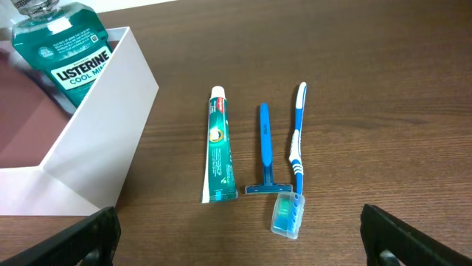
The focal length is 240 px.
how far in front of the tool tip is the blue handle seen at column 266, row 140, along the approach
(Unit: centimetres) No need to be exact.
15
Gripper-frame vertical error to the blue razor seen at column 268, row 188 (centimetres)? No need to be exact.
down: 7
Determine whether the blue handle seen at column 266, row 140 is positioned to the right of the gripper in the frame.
Yes
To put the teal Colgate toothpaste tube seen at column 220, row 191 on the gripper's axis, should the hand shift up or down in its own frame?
down
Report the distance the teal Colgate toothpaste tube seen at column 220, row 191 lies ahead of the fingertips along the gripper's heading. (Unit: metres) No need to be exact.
0.11
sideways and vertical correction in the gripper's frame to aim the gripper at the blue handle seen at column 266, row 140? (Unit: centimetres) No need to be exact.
right: 3, down: 4
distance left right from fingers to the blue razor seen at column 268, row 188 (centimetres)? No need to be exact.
right: 3
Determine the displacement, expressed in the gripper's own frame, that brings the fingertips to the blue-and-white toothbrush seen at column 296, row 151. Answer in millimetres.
right: 61, down: 46, forward: 139
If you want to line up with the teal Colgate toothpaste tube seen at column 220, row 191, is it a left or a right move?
left
